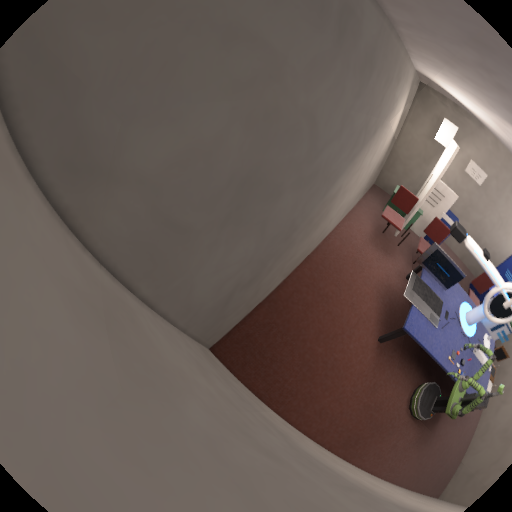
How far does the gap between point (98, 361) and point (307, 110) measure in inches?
40.78

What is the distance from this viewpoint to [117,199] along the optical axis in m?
0.40

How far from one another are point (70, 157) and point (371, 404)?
3447 millimetres

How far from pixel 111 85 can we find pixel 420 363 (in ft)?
13.73

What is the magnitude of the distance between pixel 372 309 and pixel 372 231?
1724 mm

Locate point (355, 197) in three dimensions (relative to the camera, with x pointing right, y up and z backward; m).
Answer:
(1.892, 1.113, -3.340)

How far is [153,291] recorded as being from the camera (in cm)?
75.9

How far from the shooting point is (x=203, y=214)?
0.71 metres

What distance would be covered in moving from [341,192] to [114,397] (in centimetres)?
253.0

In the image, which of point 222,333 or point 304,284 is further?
point 304,284

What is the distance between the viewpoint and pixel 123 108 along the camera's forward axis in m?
0.27

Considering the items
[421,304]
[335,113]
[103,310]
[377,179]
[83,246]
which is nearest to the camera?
[103,310]

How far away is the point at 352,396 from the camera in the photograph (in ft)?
6.51

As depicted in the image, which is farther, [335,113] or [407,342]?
[407,342]

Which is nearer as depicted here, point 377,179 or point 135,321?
point 135,321

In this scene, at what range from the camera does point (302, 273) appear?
117.14 inches

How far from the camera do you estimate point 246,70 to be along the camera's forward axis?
1.271 feet

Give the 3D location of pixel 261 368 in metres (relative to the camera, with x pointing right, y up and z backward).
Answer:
(0.069, -1.402, -2.202)

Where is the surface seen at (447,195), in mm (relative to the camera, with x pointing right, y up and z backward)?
(3979, 1257, -2612)

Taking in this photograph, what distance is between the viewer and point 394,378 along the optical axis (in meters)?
2.07

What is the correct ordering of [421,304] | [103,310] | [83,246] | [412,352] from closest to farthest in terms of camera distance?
[103,310]
[83,246]
[421,304]
[412,352]

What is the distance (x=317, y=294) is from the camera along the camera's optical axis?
2799mm

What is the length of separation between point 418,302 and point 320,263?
65.41 inches
